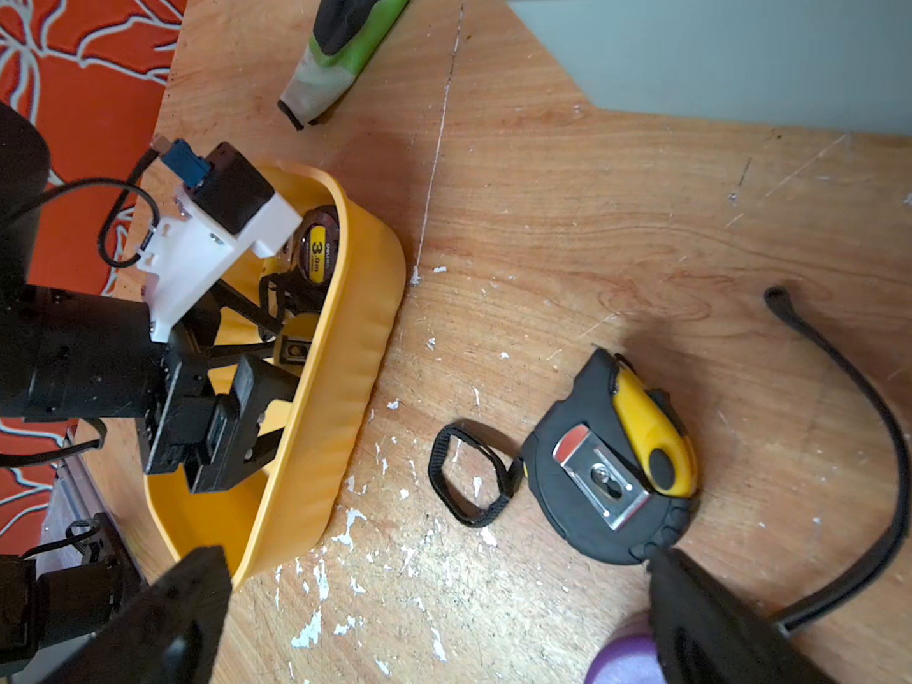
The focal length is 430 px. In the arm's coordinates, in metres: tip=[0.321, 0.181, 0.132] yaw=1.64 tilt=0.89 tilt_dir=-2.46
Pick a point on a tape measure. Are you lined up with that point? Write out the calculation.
Tape measure: at (319, 249)
Going straight down, the gripper lands at: (578, 517)
Gap right in the image ~ -0.157 m
Gap up in the image ~ 0.136 m
Image right, in the arm's axes = (cos(yaw), sin(yaw)) = (cos(1.64), sin(1.64)) = (-0.069, 0.998)
Image up, in the arm's axes = (-sin(yaw), cos(yaw)) = (-0.998, -0.069)
Move = gap right * image right + gap up * image up = -0.157 * (-0.069, 0.998) + 0.136 * (-0.998, -0.069) = (-0.125, -0.166) m
Goal = tip + move = (0.321, 0.181) + (-0.125, -0.166) = (0.196, 0.015) m
Length of the move = sqrt((-0.125)**2 + (-0.166)**2) = 0.208 m
Lined up (within 0.02 m)? 0.208 >= 0.02, so no
